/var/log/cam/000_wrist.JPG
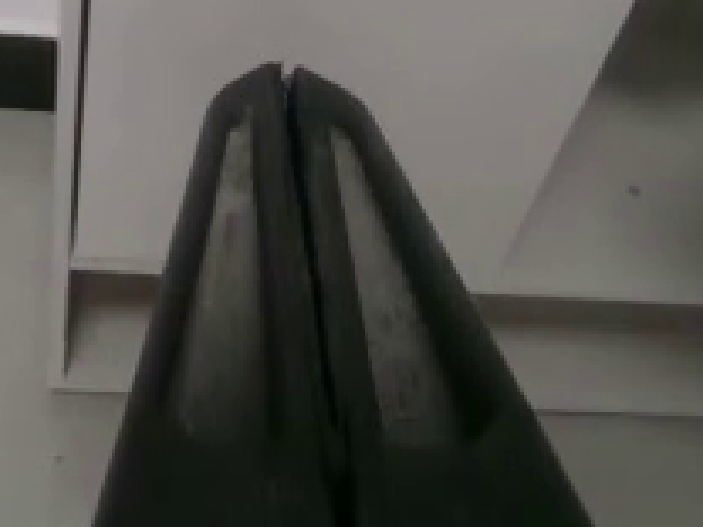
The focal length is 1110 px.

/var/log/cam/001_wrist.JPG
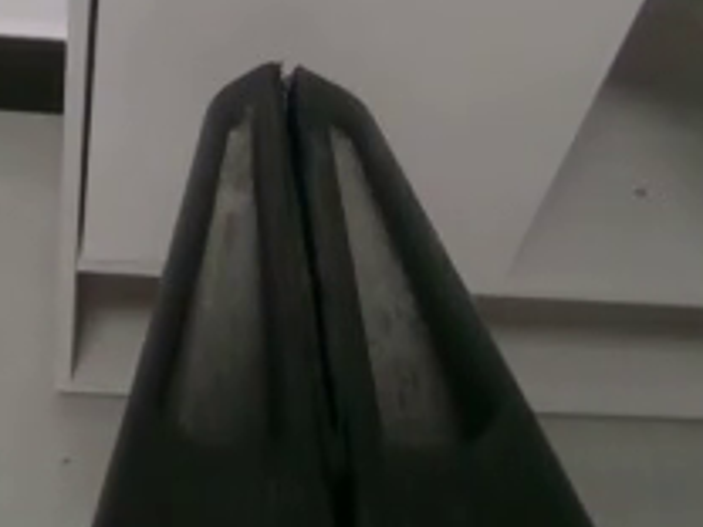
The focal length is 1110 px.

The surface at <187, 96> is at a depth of 483 mm.
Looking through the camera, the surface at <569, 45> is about 501 mm away.
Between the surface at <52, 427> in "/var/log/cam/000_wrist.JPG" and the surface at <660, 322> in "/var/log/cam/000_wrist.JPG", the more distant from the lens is the surface at <660, 322> in "/var/log/cam/000_wrist.JPG".
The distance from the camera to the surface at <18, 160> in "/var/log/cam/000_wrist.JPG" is 792 mm.
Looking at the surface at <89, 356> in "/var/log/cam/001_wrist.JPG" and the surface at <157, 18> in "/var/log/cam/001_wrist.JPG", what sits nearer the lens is the surface at <157, 18> in "/var/log/cam/001_wrist.JPG".
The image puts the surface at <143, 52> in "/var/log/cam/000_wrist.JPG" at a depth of 460 mm.
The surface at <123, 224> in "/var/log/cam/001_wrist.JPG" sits 543 mm from the camera.
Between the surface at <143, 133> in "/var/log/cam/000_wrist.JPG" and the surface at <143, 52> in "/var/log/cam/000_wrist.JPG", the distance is 49 mm.
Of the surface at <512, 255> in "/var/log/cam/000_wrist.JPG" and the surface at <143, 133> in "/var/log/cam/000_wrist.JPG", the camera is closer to the surface at <143, 133> in "/var/log/cam/000_wrist.JPG".
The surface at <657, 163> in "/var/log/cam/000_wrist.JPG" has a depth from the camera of 749 mm.
